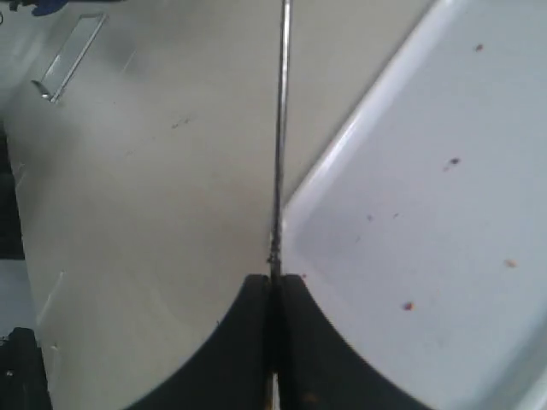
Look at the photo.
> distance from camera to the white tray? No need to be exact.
25 cm
